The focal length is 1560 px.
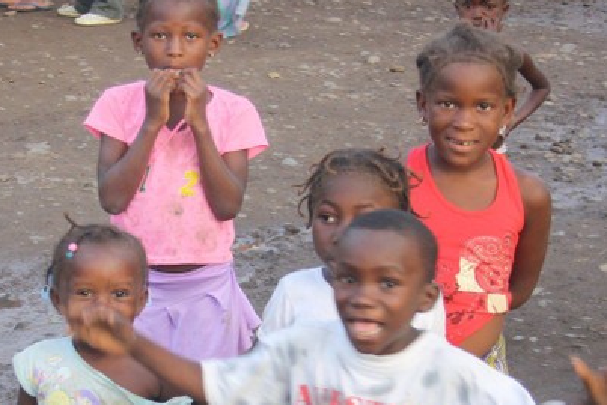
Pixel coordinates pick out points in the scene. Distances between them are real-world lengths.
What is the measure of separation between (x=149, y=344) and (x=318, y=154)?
222 inches

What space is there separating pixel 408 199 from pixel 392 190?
0.09 m

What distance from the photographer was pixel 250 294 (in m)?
6.26

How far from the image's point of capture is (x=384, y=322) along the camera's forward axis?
8.72ft

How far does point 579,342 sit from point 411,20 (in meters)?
7.18

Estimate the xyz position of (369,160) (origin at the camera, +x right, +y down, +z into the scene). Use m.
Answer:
(0.13, -0.08, 3.14)

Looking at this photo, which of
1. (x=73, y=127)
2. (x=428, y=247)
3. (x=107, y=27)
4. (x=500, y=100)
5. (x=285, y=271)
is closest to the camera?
(x=428, y=247)

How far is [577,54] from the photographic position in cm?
1163

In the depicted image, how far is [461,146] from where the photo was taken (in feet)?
10.9

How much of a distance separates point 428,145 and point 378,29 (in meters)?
8.87

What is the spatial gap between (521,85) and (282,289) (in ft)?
24.6

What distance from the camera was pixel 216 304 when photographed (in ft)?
12.8

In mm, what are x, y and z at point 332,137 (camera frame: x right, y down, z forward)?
(157, -357, 8732)

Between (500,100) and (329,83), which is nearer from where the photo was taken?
(500,100)

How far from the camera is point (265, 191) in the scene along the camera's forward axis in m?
7.63

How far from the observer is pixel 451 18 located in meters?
13.1

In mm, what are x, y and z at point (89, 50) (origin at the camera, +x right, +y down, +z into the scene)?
(-1451, -1030, 10630)

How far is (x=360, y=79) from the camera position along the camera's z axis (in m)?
10.3

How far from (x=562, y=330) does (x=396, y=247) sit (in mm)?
3554

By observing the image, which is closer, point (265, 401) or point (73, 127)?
point (265, 401)

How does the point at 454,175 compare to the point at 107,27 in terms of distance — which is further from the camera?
the point at 107,27

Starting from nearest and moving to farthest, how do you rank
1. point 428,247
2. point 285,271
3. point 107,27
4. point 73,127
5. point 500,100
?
point 428,247
point 500,100
point 285,271
point 73,127
point 107,27

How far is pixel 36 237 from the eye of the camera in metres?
6.77
